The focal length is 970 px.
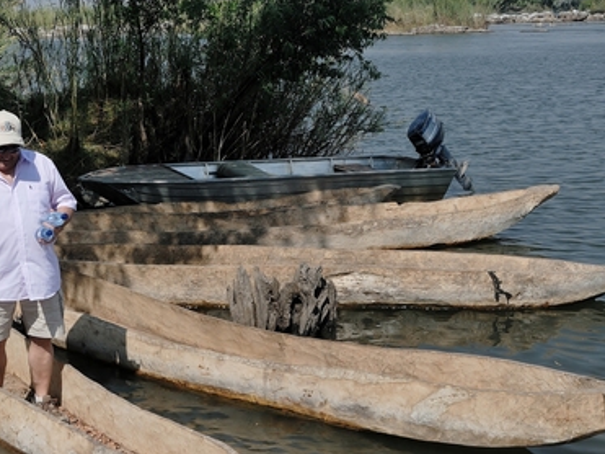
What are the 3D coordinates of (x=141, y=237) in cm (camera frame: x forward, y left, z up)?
(968, 163, -11)

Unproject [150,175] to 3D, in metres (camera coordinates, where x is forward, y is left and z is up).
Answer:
(11.43, 1.80, 0.61)

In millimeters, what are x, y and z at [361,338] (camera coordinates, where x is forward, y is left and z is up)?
(8219, -497, -948)

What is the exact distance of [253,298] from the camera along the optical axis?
7.32 meters

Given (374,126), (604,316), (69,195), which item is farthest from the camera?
(374,126)

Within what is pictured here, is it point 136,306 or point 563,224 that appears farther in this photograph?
point 563,224

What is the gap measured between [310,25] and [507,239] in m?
3.90

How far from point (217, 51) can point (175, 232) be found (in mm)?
4287

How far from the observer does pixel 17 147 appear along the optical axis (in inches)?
196

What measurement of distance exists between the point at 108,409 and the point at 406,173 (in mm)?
7137

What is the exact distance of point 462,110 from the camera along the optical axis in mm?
23081

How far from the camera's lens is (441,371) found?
5978 mm

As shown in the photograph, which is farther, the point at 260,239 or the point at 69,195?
the point at 260,239

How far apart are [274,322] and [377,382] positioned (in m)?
1.72

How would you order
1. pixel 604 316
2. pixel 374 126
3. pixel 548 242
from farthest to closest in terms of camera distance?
pixel 374 126, pixel 548 242, pixel 604 316

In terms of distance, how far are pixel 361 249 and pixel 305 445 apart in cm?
452

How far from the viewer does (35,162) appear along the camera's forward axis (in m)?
5.16

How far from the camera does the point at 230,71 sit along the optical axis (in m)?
13.1

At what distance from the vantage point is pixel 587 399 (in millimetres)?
5071

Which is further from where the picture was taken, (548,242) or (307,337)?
(548,242)

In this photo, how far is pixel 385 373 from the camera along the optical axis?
6.07 m

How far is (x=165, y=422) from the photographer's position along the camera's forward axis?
494cm

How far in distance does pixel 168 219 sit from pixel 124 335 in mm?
3593
